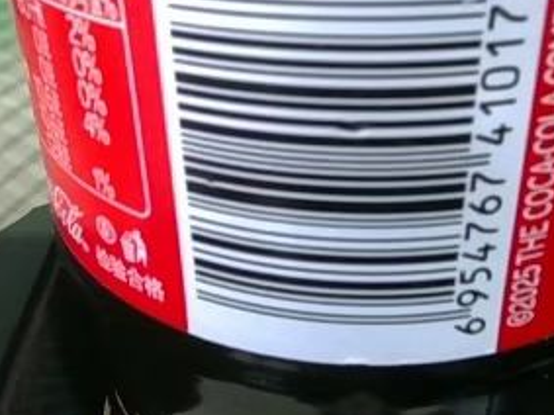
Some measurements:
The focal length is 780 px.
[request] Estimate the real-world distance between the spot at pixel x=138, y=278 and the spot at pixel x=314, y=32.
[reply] 2.4 cm
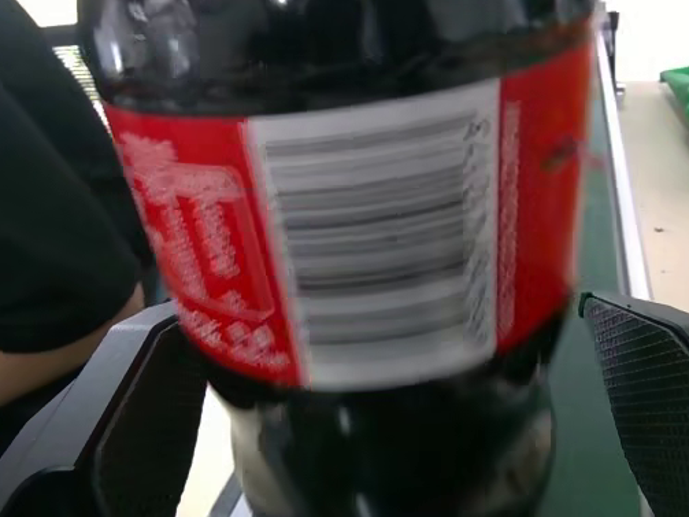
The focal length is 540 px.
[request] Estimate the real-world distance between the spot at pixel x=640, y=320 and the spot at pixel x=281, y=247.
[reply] 5.8 cm
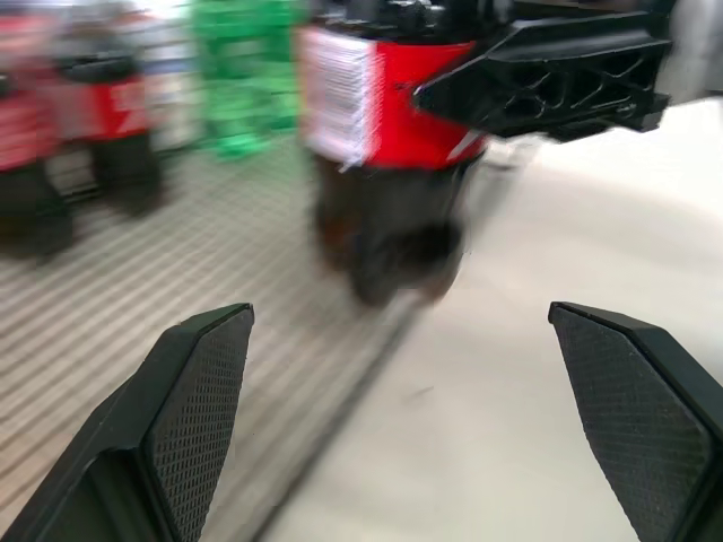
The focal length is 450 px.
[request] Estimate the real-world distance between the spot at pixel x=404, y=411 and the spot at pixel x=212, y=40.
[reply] 29.1 cm
